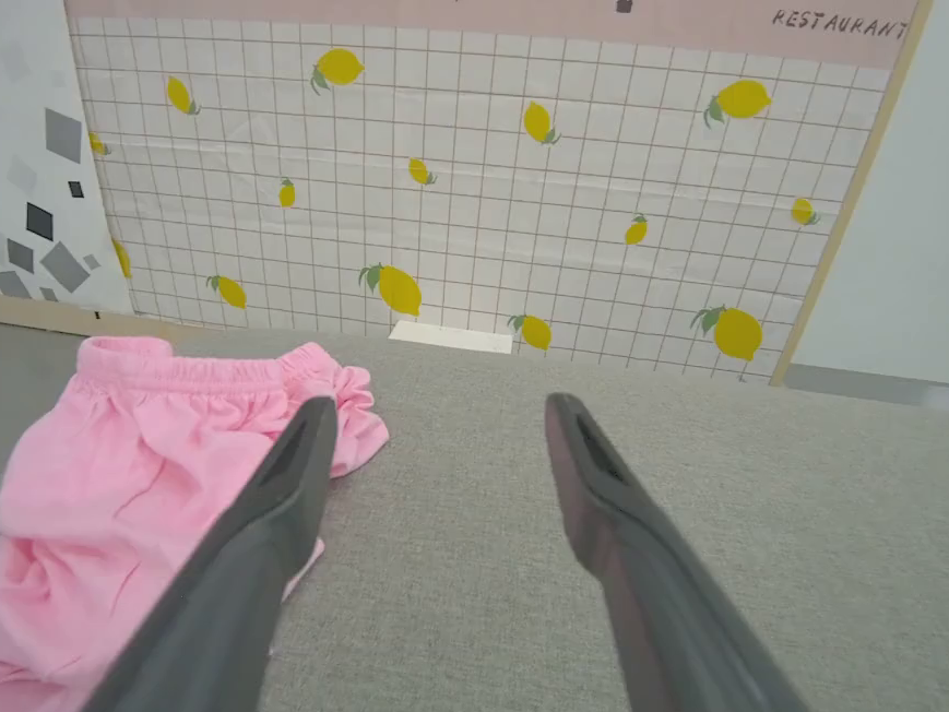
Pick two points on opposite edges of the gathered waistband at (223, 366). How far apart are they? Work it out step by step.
True span ≈ 13.9 cm
Edge pixels: (77, 362), (330, 370)
Span in pixels = √((330 - 77)² + (370 - 362)²) = 253 px
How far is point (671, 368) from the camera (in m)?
0.944
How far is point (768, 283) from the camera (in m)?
0.843
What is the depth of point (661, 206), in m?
0.823
